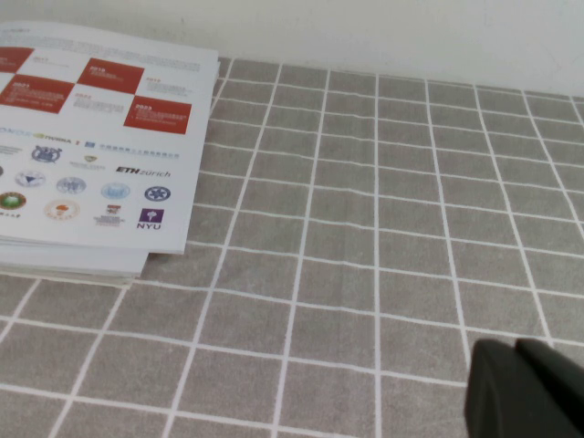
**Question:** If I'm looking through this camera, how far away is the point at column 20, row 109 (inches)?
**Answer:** 16.2 in

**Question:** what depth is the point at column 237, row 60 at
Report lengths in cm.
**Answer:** 56.3 cm

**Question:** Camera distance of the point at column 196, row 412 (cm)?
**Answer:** 26.8 cm

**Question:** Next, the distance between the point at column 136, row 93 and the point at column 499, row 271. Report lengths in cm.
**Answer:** 31.5 cm

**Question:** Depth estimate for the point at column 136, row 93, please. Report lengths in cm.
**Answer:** 46.2 cm

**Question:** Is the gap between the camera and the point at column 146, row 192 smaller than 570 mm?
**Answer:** Yes

